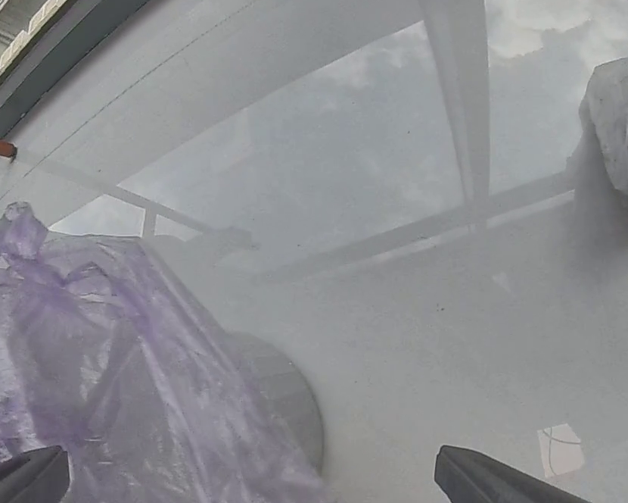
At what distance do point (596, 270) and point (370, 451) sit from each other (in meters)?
0.20

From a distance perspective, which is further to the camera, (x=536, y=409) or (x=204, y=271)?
(x=204, y=271)

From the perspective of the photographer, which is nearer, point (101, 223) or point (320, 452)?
point (320, 452)

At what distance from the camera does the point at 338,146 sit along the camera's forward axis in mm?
323

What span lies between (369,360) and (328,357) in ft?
0.11

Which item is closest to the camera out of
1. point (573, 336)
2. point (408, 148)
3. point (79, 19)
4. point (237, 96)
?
point (573, 336)

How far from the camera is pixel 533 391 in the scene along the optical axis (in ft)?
0.79

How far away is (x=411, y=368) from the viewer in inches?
10.90

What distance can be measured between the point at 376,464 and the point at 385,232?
6.87 inches

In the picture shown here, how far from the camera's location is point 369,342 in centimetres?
29.2

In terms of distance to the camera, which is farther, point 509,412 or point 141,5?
point 141,5

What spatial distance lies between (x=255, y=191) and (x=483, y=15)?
24.6 cm

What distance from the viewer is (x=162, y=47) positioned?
44.0 cm

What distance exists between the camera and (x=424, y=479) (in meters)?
0.26

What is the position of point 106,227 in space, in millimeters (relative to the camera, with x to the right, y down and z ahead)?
(-251, -31, 434)

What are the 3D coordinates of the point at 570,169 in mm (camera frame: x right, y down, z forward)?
(178, -56, 250)

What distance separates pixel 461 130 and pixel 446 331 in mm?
146

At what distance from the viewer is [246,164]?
0.36 m

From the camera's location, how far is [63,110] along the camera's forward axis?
1.717 ft

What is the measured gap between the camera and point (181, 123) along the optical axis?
403mm

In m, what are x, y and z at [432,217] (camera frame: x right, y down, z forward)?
(0.087, -0.025, 0.286)

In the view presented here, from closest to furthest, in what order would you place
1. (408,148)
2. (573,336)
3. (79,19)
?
(573,336) < (408,148) < (79,19)

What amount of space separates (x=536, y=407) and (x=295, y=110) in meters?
0.30
